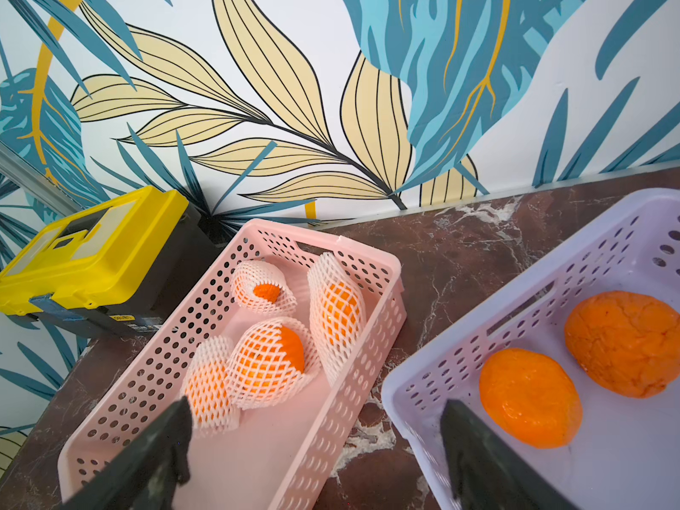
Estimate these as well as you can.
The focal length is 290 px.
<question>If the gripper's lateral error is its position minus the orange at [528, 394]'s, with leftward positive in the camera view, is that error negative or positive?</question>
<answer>positive</answer>
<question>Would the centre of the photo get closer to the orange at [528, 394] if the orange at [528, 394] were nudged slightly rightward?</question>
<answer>no</answer>
